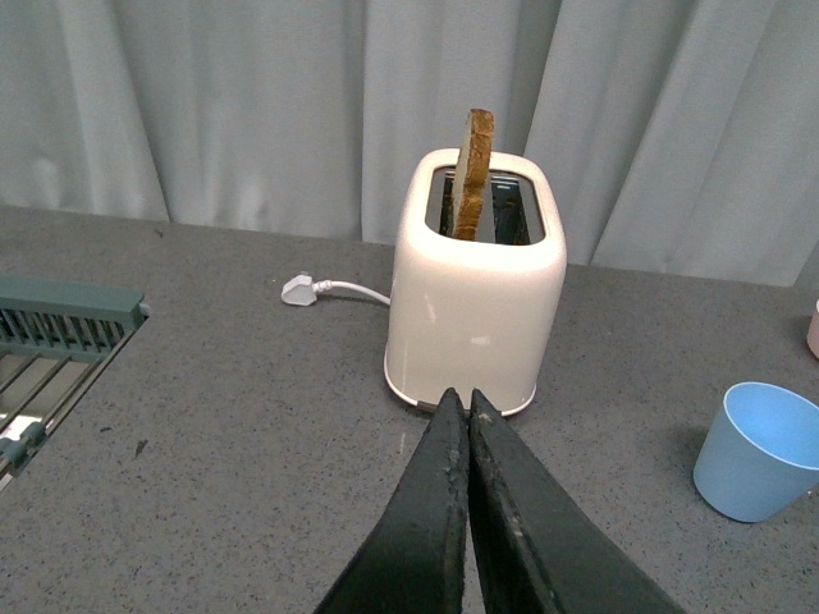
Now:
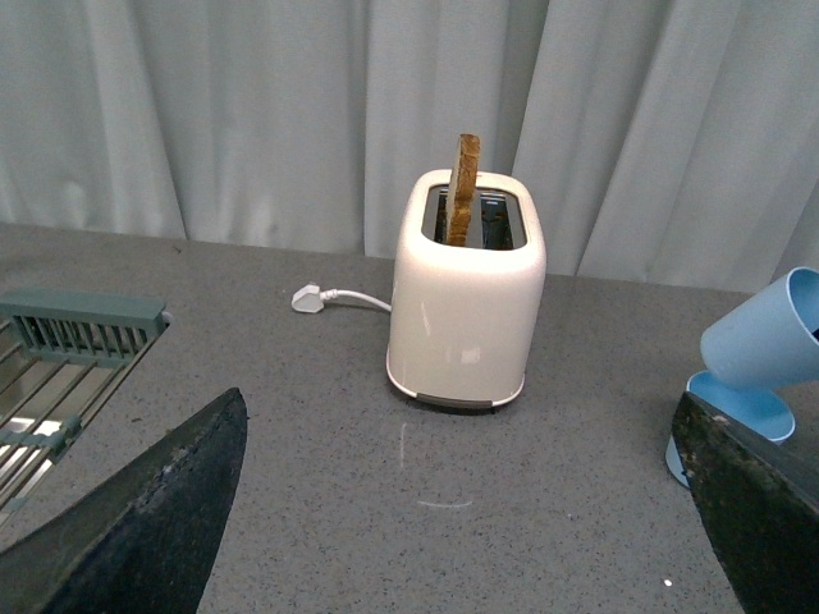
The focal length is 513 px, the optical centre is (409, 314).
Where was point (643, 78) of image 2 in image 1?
[673, 47]
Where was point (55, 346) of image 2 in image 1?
[25, 338]
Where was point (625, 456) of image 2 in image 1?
[647, 473]
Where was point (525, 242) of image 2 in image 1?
[543, 235]
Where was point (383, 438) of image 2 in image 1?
[379, 451]
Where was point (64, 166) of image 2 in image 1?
[34, 141]
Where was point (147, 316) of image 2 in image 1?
[124, 309]
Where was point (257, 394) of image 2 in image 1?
[241, 399]
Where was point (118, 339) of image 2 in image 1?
[93, 332]
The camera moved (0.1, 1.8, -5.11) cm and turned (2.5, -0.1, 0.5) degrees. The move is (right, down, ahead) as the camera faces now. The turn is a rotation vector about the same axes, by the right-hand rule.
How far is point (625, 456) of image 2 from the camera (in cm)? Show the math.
Match in image 1: (647, 473)
Lens distortion: small
Corrected for the turn = (647, 473) rotated by (-2.5, 0.1, -0.5) degrees = (653, 496)
Disparity in y = 496 − 456 = 40 px
Pixels from centre = 496 − 314 = 182 px
Depth = (focal length × move down − pixels from centre × move ahead) / disparity = (513 × 1.8 − 182 × (-5.11)) / 40 = (923.4 − (-930.02)) / 40 = 1853.42 / 40 = 46.3 cm
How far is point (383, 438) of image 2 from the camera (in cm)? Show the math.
Match in image 1: (379, 451)
Lens distortion: small
Corrected for the turn = (379, 451) rotated by (-2.5, 0.1, -0.5) degrees = (381, 476)
Disparity in y = 476 − 438 = 38 px
Pixels from centre = 476 − 314 = 162 px
Depth = (focal length × move down − pixels from centre × move ahead) / disparity = (513 × 1.8 − 162 × (-5.11)) / 38 = (923.4 − (-827.82)) / 38 = 1751.22 / 38 = 46.1 cm
